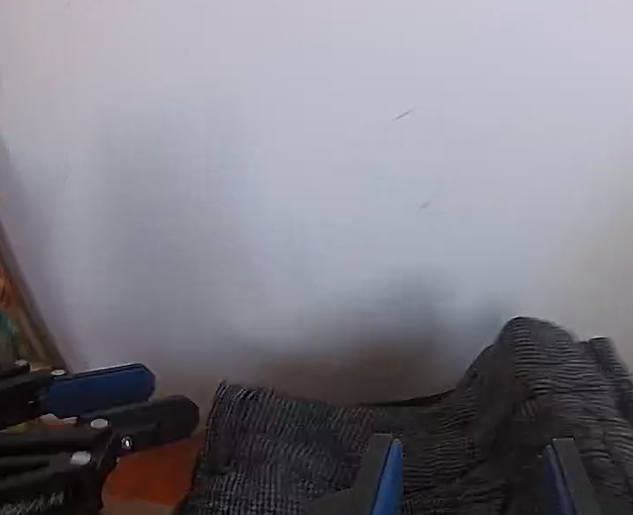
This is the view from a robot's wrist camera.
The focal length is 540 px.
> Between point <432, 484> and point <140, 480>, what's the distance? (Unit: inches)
11.6 in
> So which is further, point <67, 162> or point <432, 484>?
Point <67, 162>
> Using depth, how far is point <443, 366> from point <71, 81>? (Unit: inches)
13.7 in
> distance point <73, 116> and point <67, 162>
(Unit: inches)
1.4 in
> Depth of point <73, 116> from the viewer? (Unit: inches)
14.5 in
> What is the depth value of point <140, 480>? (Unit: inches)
16.9 in
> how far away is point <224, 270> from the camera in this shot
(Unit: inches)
15.5 in
